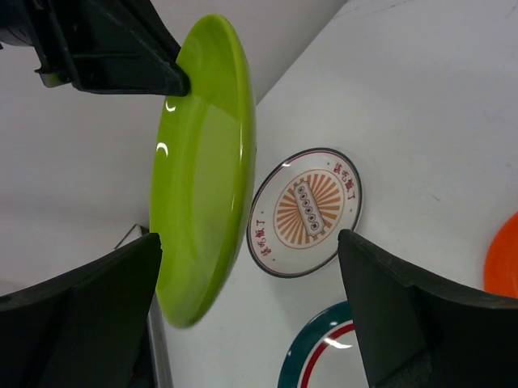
Left/right direction to push the plain lime green plate at (202, 186) to the orange plate at (500, 271): right.
The vertical direction in the picture that takes the orange plate at (500, 271) to the plain lime green plate at (202, 186) is up.
